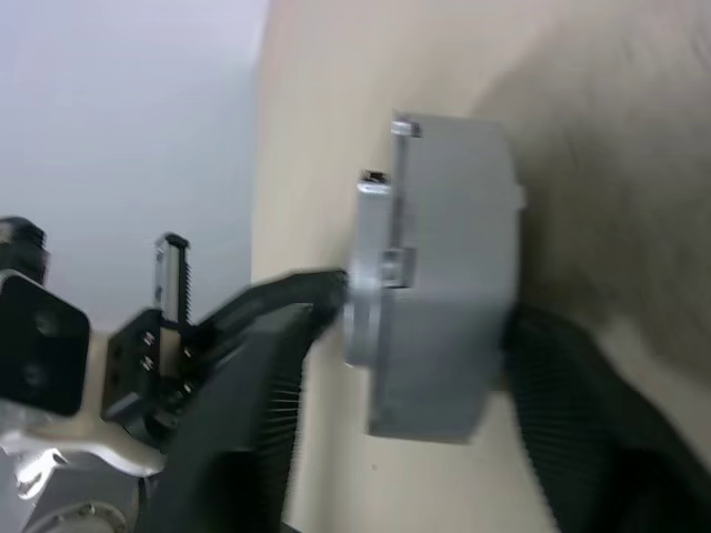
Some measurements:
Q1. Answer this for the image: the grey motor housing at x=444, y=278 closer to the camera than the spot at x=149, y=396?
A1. yes

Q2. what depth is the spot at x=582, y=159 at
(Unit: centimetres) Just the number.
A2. 11.0

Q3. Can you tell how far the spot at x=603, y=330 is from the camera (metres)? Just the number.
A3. 0.099

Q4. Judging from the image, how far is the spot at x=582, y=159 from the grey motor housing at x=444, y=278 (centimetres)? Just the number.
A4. 5.6

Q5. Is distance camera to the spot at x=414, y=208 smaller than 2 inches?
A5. no

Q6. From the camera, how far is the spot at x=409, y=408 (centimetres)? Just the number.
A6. 9.8

